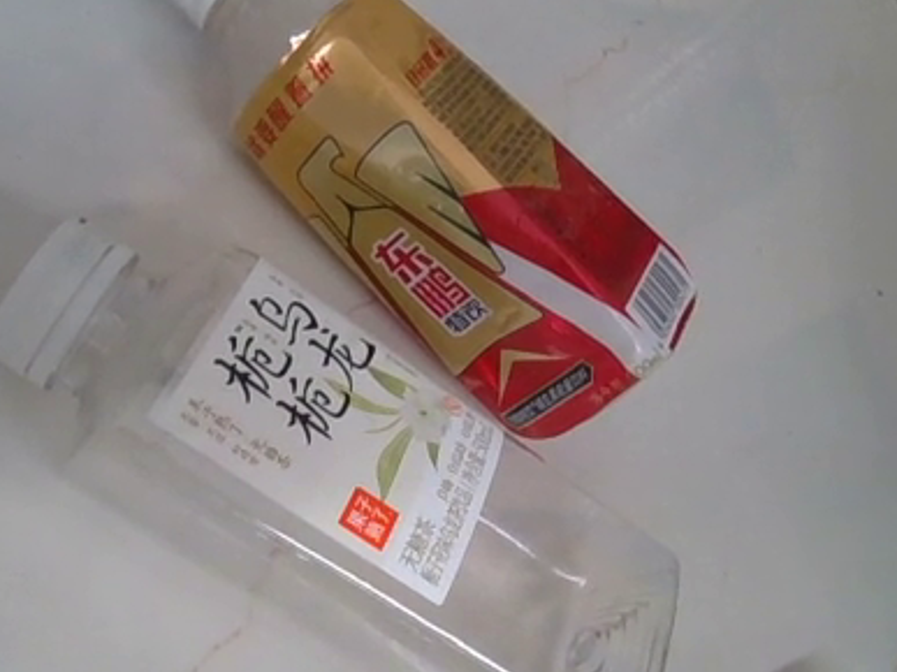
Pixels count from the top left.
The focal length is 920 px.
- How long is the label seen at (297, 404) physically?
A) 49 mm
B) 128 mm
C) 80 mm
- C) 80 mm
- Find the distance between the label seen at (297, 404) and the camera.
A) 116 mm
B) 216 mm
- B) 216 mm
